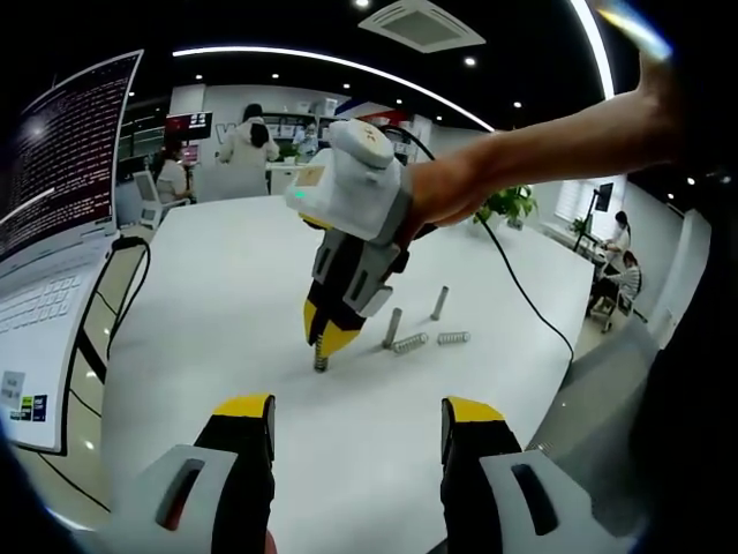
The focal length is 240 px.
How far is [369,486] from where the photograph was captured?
0.160 meters

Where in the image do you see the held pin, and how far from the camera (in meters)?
(319, 361), 0.260 meters

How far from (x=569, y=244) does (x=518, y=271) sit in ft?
9.770

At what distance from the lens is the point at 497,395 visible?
260 millimetres

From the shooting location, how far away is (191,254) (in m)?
0.458

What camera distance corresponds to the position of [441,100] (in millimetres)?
4006

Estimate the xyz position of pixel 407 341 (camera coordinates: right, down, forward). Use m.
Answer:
(0.061, 0.073, 0.324)

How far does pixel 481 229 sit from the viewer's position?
2.982 feet

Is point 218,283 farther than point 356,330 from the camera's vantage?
Yes

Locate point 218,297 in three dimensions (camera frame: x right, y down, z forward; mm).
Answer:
(-236, 15, 349)

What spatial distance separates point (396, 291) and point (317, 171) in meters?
0.327

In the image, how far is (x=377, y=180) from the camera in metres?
0.133

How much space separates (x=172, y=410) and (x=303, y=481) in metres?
0.155

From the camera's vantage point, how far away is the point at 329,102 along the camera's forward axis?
4.596 m

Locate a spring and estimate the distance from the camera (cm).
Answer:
[411,343], 32.1 cm

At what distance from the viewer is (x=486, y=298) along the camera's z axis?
475 mm

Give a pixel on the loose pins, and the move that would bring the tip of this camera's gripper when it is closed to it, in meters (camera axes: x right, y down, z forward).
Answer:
[392, 327], offset (0.033, -0.010, 0.184)

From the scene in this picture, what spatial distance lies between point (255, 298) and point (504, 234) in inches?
47.88

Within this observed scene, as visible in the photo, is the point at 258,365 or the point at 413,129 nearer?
the point at 258,365

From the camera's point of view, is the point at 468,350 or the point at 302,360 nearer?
the point at 302,360
